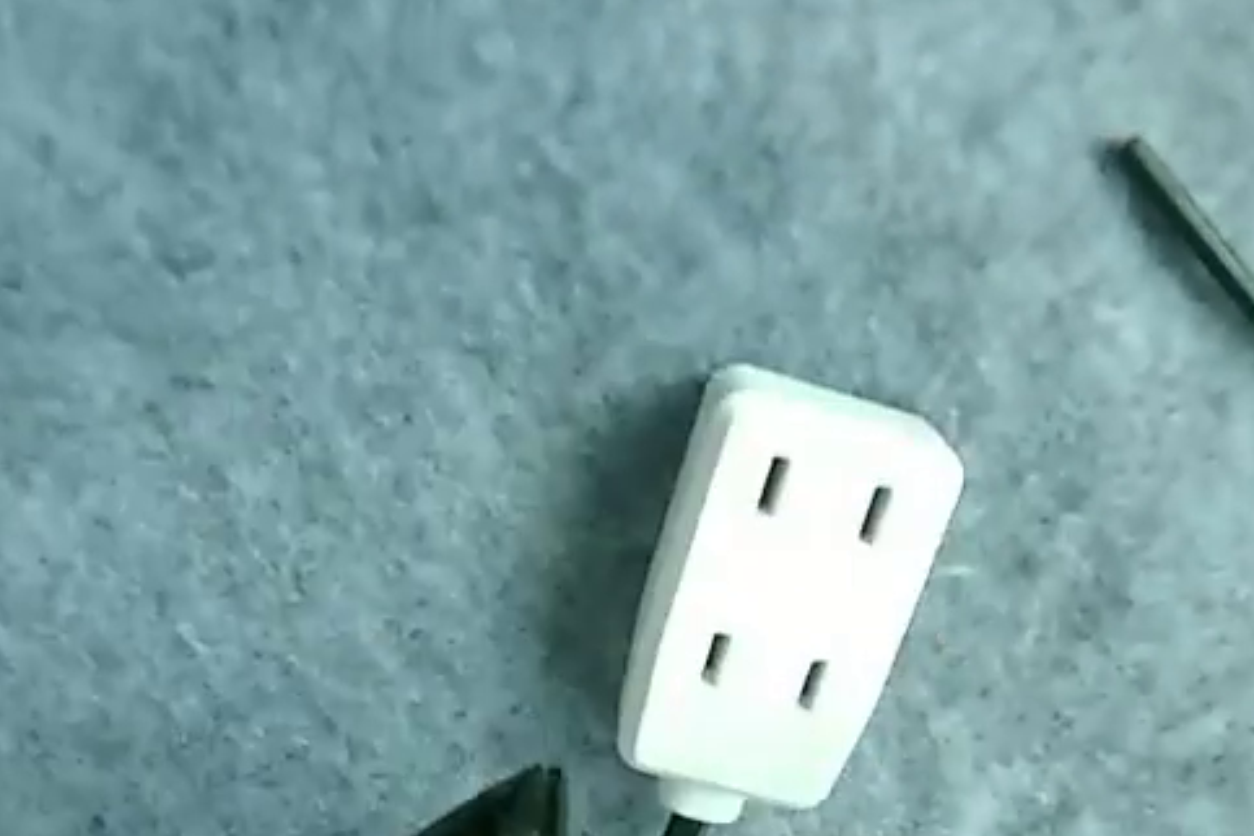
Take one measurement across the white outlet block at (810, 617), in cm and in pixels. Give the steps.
Actual span ≈ 3.1 cm
Edges: (653, 568), (900, 646)
Span in the image = sqrt((900 - 653)^2 + (646 - 568)^2) = 259 px
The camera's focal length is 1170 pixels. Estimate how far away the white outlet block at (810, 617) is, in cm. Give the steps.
Depth = focal length * actual span / span in the image = 1170 * 3.1 / 259 = 14.0 cm
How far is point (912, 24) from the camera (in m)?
0.134
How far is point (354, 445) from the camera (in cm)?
14.4
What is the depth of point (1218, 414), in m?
0.153
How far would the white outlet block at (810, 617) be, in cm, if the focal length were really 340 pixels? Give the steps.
Depth = focal length * actual span / span in the image = 340 * 3.1 / 259 = 4.1 cm
